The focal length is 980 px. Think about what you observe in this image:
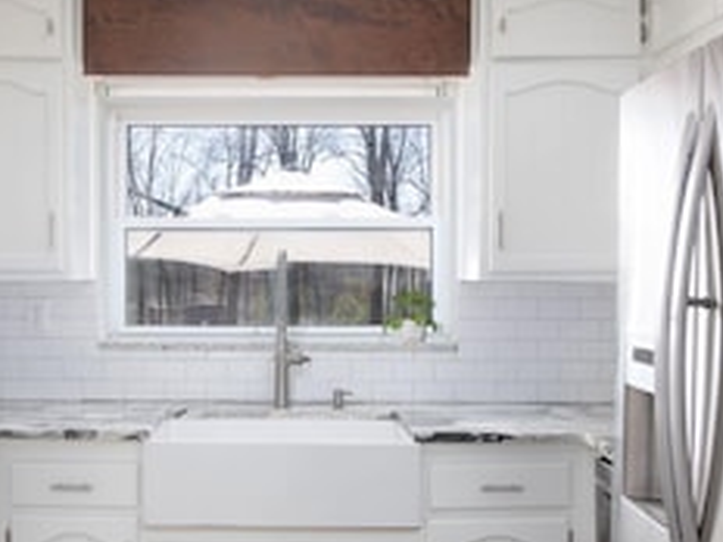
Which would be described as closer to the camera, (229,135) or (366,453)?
(366,453)

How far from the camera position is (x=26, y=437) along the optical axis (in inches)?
106

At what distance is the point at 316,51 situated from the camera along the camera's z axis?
10.5 ft

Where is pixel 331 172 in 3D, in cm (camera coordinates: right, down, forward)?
(-12, -36, 362)

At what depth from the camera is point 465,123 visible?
341cm

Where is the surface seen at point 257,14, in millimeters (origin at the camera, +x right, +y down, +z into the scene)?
(-346, -830, 3154)

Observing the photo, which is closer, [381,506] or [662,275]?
[662,275]

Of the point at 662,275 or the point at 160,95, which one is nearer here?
the point at 662,275

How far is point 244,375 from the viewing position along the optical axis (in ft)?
11.2

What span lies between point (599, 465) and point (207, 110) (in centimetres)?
182

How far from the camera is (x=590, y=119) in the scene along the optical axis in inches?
124

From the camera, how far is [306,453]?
2.76 meters

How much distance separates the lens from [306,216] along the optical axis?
140 inches

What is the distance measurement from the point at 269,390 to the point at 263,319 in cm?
29

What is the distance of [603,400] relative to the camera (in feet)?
11.4

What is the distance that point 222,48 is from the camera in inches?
124

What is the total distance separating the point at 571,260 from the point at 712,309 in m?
1.59

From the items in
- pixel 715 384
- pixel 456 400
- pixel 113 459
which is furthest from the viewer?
pixel 456 400

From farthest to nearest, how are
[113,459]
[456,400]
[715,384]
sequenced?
1. [456,400]
2. [113,459]
3. [715,384]

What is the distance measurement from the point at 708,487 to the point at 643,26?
1984 millimetres

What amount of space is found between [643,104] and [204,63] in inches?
66.2

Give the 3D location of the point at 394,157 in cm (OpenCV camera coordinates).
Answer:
(11, -42, 363)

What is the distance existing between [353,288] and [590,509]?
116 centimetres
